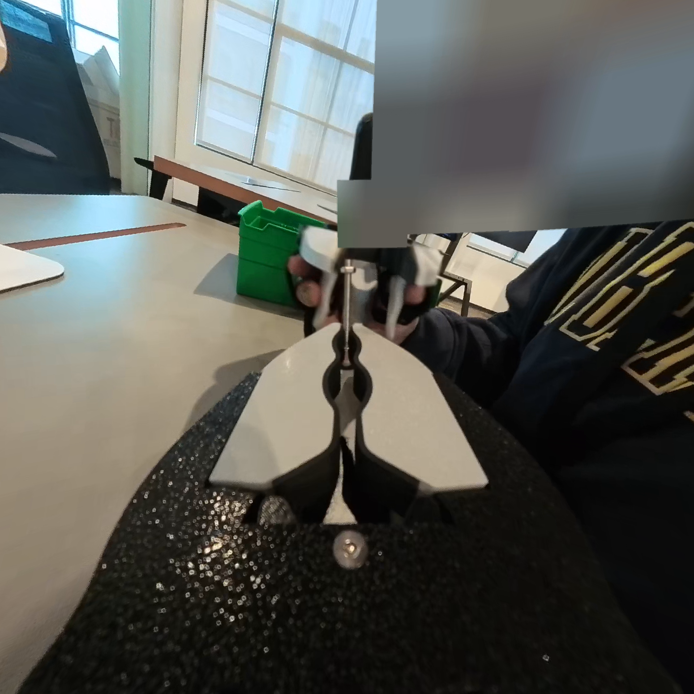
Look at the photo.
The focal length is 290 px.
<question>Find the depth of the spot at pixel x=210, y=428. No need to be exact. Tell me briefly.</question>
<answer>The distance between the lens and the spot at pixel x=210, y=428 is 8 centimetres.</answer>
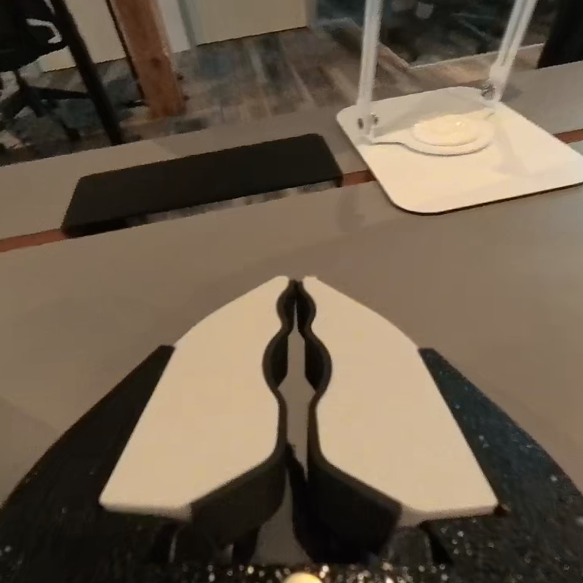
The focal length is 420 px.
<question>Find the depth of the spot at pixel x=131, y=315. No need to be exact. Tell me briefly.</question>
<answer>The distance between the lens and the spot at pixel x=131, y=315 is 28 centimetres.</answer>
